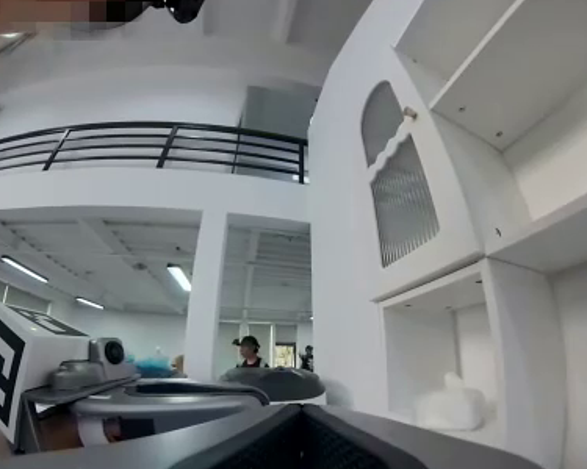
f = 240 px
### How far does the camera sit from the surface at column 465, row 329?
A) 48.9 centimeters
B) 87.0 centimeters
A

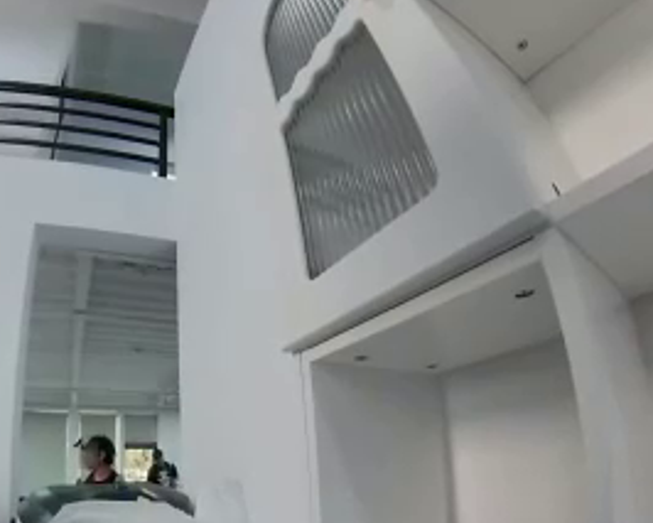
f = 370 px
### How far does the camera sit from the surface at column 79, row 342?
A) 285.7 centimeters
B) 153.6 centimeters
A

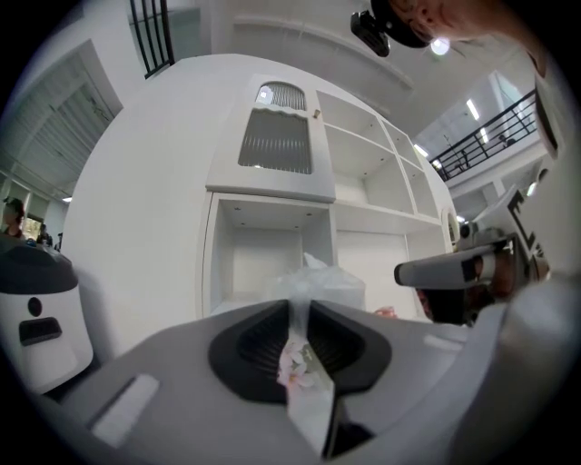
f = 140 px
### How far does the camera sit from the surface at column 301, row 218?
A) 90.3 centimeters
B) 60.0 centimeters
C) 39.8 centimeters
C

